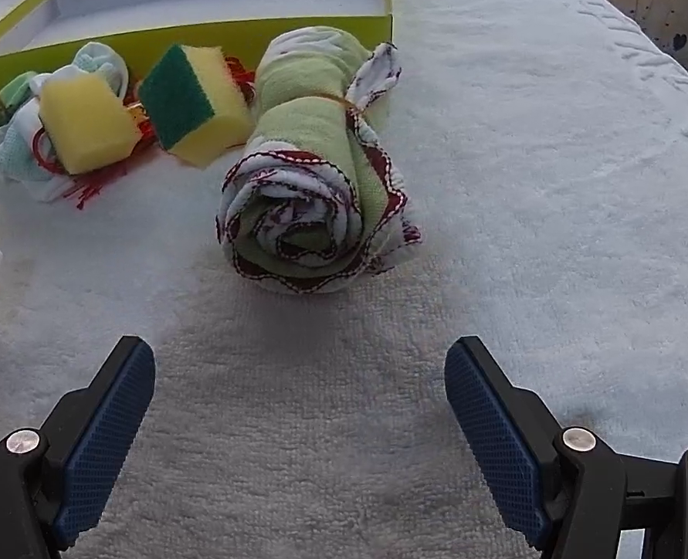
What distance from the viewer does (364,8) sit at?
0.891ft

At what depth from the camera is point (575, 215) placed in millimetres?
166

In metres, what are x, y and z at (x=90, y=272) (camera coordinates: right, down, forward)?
(-0.091, -0.001, 0.155)

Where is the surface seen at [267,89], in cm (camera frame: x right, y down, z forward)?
(-2.6, -6.6, 15.4)

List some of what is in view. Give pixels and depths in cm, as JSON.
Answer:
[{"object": "shallow lime-green tray", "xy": [176, 32], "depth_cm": 19.8}, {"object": "green-topped sponge", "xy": [195, 101], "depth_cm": 15.7}, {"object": "rolled green towel", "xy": [315, 174], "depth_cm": 12.0}, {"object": "plain yellow sponge", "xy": [87, 124], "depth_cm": 15.6}]

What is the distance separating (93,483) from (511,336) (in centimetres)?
11.8

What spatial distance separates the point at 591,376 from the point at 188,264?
0.136 meters

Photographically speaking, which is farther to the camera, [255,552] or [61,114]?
[61,114]

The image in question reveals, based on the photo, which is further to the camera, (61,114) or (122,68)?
(122,68)

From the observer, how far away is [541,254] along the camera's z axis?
15.6cm

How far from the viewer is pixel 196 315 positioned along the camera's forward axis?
0.145 meters

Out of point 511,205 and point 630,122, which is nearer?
point 511,205

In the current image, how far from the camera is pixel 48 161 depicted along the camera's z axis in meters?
0.164

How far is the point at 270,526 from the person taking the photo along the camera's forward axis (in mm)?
107

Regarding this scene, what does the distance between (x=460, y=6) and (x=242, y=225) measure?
253mm

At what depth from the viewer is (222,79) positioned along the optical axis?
0.170 meters

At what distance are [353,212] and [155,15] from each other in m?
0.261

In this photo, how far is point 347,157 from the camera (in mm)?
130
